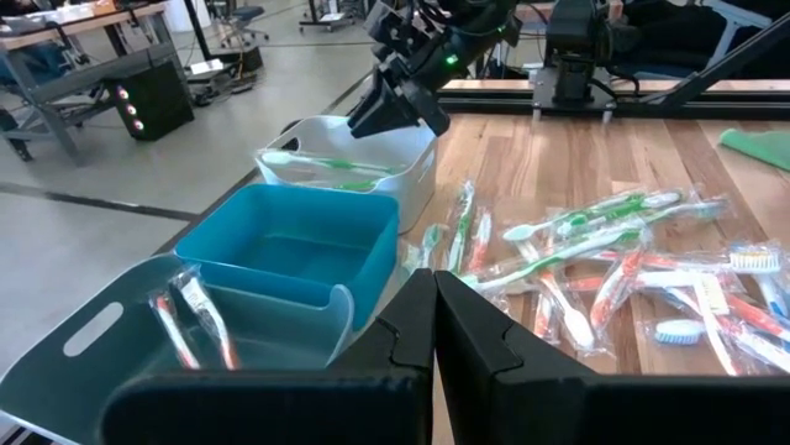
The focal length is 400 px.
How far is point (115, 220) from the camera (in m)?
2.44
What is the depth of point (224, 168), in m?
2.83
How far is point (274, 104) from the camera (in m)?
3.88
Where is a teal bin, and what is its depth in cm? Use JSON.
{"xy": [289, 241], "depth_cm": 47.5}
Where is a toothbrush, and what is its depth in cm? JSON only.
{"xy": [467, 193], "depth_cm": 50.2}
